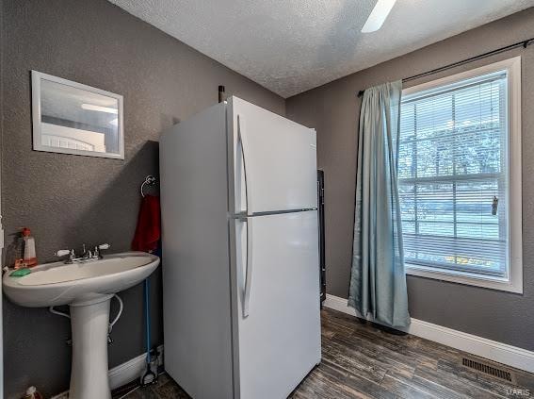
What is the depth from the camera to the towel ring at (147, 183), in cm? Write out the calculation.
Edge pixels: (139, 192), (155, 177)
True size across the line of sight ≈ 16.5 cm
Size in the image = √((155 - 139)² + (192 - 177)²) = 22 px
Focal length ≈ 230 px
Distance from the camera = focal length × true size / size in the image = 230 × 16.5 / 22 = 172.5 cm
